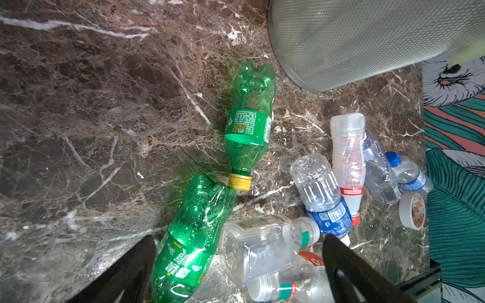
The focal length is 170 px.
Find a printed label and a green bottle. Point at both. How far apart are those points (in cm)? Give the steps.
Printed label: pixel (180, 262), depth ≈ 16.9 cm
Green bottle: pixel (187, 246), depth ≈ 17.2 cm
Gap in the image plane ≈ 1.4 cm
Depth gap = 17.2 - 16.9 = 0.3 cm
Straight-line distance = √(gap in the image plane² + depth gap²) = √(1.4² + 0.3²) = 1.4 cm
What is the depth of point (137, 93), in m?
0.211
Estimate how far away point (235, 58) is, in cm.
27.3
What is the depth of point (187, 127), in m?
0.235
